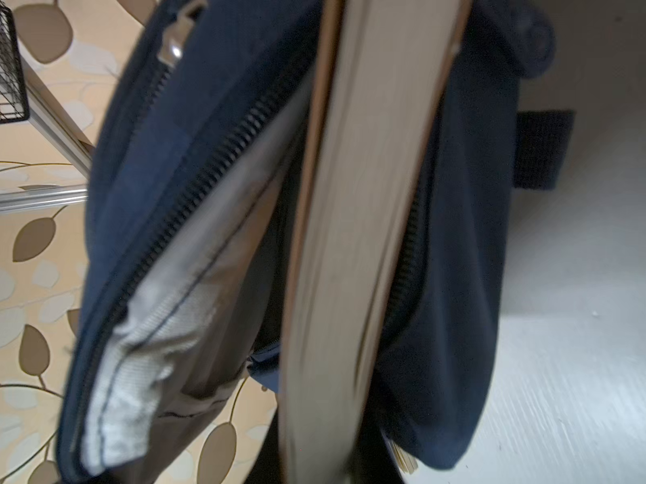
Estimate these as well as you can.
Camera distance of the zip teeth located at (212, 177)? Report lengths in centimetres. 6
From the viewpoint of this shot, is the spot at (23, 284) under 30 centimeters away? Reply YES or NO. NO
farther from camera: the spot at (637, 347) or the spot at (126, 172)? spot at (637, 347)
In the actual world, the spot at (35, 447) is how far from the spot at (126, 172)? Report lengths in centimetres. 87
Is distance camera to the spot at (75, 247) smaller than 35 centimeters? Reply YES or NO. NO
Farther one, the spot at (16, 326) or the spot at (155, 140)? spot at (16, 326)
